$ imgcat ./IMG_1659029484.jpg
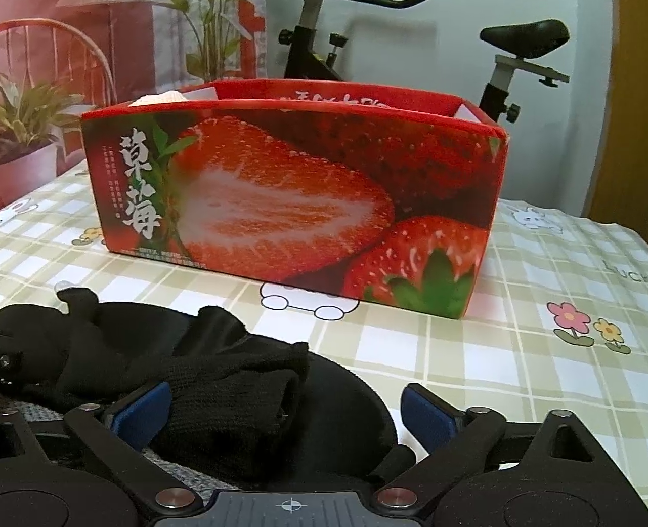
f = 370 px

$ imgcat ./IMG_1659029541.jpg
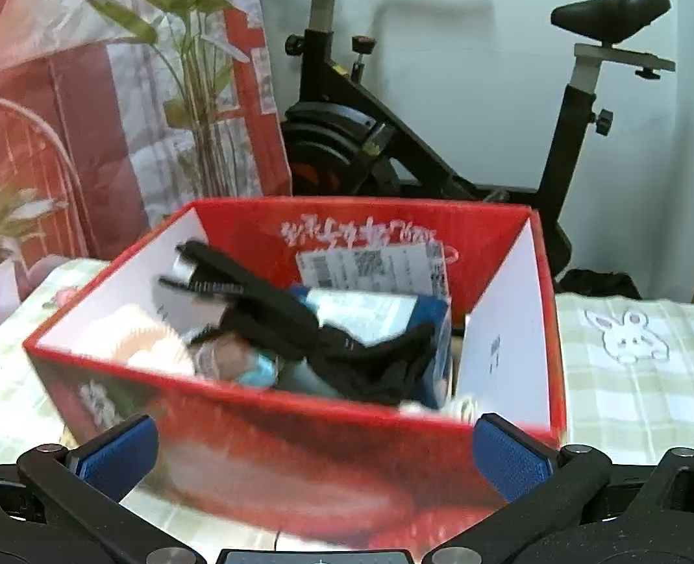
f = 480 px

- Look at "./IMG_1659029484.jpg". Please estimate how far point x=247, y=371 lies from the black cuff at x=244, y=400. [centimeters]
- The distance is about 1.4 cm.
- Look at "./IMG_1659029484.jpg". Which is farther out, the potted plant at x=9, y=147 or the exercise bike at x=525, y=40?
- The farther one is the exercise bike.
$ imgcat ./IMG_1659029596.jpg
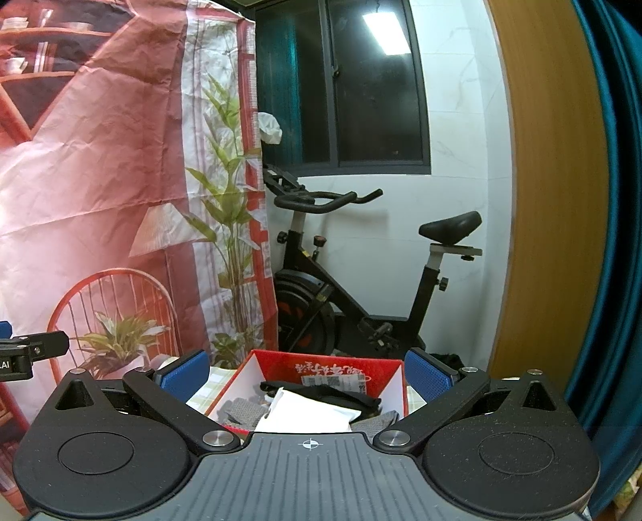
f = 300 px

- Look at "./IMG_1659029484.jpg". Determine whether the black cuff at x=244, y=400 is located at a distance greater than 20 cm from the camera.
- no
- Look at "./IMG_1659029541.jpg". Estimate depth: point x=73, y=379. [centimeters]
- Approximately 24.8 cm.
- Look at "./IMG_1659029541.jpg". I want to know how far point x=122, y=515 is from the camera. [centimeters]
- Looks like 6.2 cm.
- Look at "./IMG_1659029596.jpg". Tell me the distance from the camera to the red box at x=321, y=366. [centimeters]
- Around 57.5 cm.
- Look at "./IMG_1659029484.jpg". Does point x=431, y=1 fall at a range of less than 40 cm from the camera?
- no
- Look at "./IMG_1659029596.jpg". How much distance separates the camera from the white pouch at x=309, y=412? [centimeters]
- 45.1 cm.
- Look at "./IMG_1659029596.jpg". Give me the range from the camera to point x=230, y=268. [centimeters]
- Depth: 101.8 cm.
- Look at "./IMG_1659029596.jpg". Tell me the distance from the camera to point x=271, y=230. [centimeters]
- It's 136.3 cm away.
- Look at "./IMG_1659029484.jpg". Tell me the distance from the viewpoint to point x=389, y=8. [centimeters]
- Somewhere near 109.2 cm.
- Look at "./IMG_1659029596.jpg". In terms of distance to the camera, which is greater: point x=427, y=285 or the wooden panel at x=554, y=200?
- Point x=427, y=285 is the farther one.
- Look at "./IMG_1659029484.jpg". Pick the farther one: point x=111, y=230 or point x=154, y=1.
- It would be point x=154, y=1.
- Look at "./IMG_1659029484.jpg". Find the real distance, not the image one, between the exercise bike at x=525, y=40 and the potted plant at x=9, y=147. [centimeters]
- Looks like 108.8 cm.
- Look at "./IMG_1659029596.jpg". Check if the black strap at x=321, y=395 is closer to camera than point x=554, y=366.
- yes
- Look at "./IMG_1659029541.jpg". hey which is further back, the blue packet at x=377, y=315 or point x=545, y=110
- It's point x=545, y=110.
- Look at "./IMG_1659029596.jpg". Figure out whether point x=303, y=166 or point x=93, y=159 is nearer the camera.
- It looks like point x=93, y=159 is nearer.
